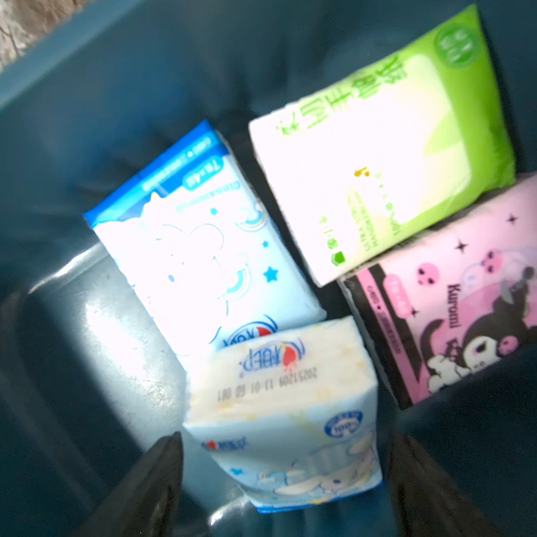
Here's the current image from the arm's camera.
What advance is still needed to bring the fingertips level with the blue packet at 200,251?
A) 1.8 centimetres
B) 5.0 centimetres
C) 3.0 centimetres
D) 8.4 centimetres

C

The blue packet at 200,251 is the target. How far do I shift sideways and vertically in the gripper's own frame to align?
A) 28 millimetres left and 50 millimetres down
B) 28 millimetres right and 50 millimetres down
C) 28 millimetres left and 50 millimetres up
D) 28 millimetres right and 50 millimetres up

C

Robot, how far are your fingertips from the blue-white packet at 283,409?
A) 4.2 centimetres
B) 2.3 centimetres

B

